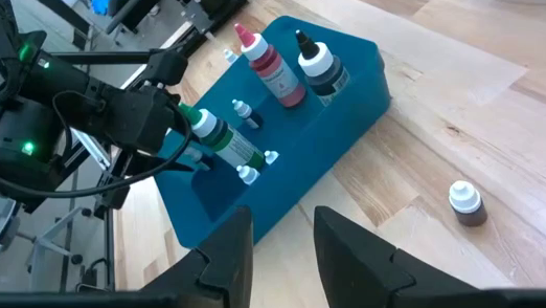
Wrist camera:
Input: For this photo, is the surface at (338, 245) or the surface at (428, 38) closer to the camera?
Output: Between the surface at (338, 245) and the surface at (428, 38), the one that comes first in depth is the surface at (338, 245).
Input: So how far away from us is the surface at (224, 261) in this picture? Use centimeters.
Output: The surface at (224, 261) is at a depth of 6.8 centimeters.
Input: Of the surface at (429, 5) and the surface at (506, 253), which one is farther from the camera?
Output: Of the surface at (506, 253) and the surface at (429, 5), the one with the larger depth is the surface at (429, 5).
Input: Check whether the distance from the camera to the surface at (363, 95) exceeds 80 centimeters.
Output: no
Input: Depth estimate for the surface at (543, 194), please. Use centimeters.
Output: The surface at (543, 194) is at a depth of 23.8 centimeters.
